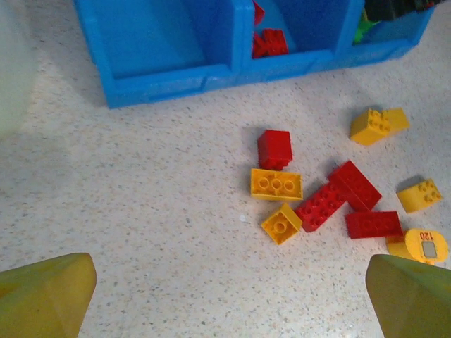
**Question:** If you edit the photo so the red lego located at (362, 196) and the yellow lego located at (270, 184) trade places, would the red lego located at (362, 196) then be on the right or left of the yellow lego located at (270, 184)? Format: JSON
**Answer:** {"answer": "left"}

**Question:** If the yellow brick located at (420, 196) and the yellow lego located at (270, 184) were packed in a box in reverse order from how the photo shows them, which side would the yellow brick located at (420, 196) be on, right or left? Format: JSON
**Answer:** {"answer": "left"}

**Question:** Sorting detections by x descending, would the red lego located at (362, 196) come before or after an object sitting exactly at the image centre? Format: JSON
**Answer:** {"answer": "before"}

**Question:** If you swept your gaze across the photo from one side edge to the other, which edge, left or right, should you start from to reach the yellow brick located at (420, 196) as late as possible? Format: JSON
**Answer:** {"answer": "left"}

